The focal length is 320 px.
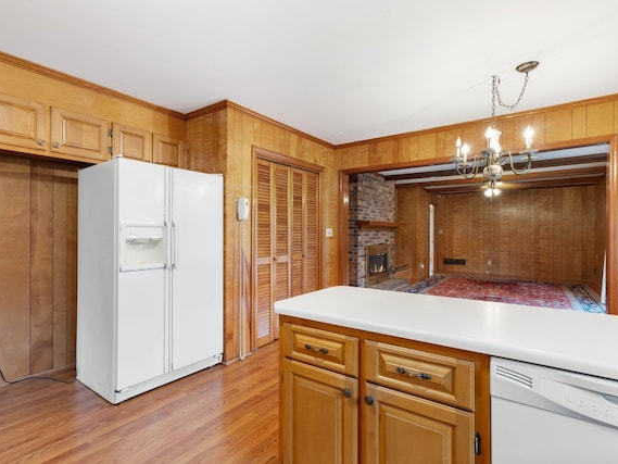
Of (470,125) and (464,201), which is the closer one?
(470,125)

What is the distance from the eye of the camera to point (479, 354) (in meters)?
1.09

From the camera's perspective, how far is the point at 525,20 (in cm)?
184

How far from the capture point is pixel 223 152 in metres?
3.01

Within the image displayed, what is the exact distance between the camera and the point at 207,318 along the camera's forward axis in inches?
113

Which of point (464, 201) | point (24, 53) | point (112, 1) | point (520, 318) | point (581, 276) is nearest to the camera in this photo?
point (520, 318)

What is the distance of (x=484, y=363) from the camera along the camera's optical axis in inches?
42.5

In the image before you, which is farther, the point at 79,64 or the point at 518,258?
the point at 518,258

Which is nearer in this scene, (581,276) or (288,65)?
(288,65)

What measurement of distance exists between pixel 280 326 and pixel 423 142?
309 centimetres

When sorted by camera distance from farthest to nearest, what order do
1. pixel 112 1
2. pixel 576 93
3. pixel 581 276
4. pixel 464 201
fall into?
pixel 464 201 → pixel 581 276 → pixel 576 93 → pixel 112 1

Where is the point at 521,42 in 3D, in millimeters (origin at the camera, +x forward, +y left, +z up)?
(2056, -1370, 1216)

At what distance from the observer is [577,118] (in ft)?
9.80

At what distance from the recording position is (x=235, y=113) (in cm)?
306

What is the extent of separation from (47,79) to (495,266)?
949cm

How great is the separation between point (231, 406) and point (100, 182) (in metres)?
1.93

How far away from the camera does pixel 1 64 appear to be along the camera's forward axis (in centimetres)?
220

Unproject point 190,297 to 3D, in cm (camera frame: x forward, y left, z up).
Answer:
(273, 101, -56)

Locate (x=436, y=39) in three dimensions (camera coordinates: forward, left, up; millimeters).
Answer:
(2043, -812, 1228)

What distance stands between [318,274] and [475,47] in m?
2.94

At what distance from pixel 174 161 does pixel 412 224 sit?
20.2 feet

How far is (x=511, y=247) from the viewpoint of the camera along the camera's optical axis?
27.4 feet

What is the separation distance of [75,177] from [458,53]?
3.28m
